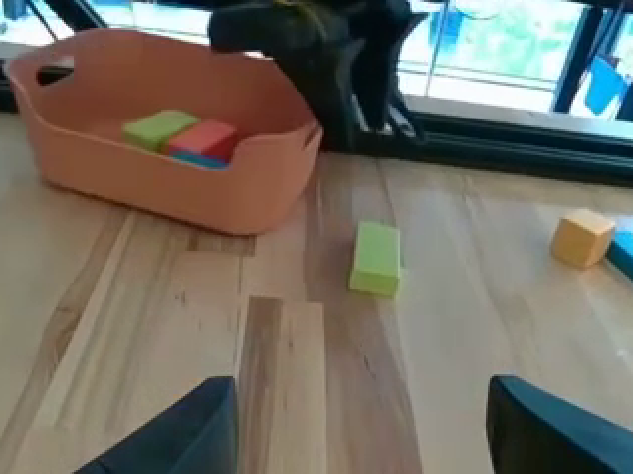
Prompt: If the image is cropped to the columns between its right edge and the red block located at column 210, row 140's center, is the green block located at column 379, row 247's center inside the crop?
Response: yes

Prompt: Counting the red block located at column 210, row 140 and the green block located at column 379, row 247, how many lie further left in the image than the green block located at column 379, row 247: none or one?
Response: one

